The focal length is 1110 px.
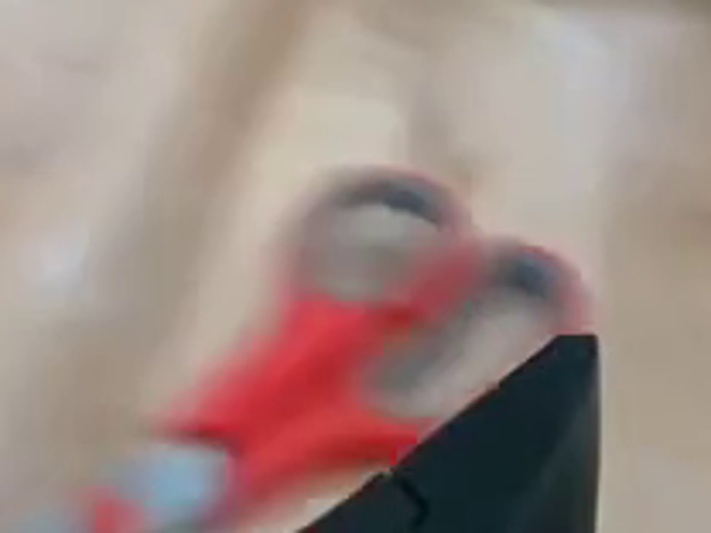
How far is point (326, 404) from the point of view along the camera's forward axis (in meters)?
0.23

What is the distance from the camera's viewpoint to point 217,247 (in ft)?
0.90

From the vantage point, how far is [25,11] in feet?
1.09

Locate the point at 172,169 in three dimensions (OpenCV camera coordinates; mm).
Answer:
(-43, -25, 292)

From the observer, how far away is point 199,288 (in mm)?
264

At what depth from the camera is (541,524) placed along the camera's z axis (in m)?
0.08

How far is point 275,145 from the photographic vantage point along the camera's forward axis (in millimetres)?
302

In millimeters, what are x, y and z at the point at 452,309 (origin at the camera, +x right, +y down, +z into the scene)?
(23, 10, 254)

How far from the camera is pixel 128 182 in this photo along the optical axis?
0.941 ft

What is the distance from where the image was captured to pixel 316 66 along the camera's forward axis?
329mm

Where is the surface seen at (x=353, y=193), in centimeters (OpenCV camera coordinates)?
(0.1, -1.8, 27.2)

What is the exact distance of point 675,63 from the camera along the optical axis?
35.4 centimetres
